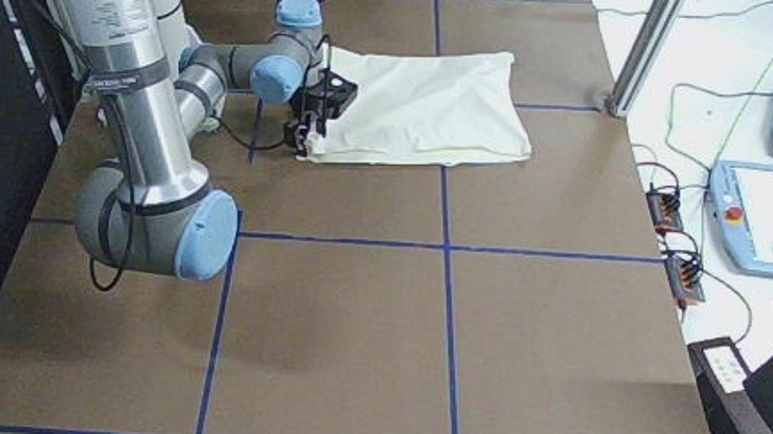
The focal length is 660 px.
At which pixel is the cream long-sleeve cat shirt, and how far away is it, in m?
(407, 106), 1.450 m
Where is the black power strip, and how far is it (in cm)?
(684, 270), 128.5 cm
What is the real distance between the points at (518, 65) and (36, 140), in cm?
108.0
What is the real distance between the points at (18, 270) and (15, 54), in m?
0.407
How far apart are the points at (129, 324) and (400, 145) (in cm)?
64.9
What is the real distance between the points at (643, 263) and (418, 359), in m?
0.474
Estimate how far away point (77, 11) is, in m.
0.677
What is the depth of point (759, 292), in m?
1.304
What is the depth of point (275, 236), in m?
1.251
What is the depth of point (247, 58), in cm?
109.2
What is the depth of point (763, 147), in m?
1.525
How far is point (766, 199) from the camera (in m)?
1.415
